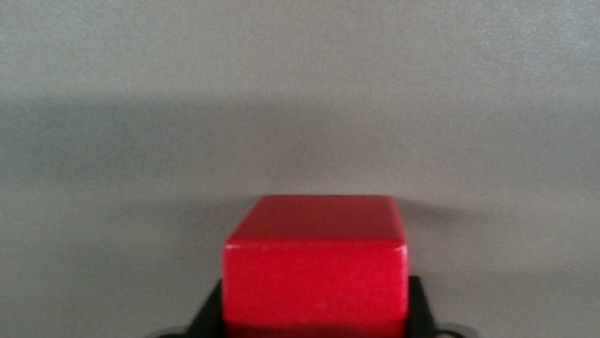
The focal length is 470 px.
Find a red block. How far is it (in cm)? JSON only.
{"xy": [315, 265], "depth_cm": 12.4}
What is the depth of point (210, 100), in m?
0.165
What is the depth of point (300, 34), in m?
0.163
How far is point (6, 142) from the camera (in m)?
0.166
